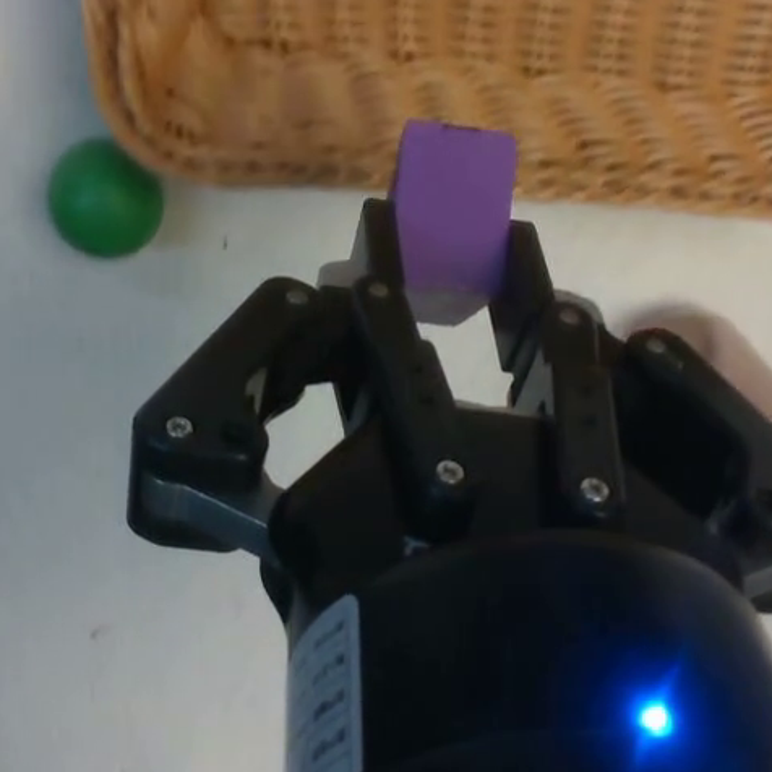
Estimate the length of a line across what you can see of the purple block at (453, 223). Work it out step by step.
Real span ≈ 2.5 cm
Endpoints: (396, 215), (507, 231)
Span in the image = √((507 - 396)² + (231 - 215)²) = 112 px
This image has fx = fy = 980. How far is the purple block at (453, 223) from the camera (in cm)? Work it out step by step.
Depth = focal length · real span / span in the image = 980 · 2.5 / 112 = 21.9 cm
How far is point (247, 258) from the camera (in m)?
0.41
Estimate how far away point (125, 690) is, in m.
0.57
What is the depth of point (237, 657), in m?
0.56
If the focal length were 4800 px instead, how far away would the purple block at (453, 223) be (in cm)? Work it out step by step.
Depth = focal length · real span / span in the image = 4800 · 2.5 / 112 = 107.1 cm
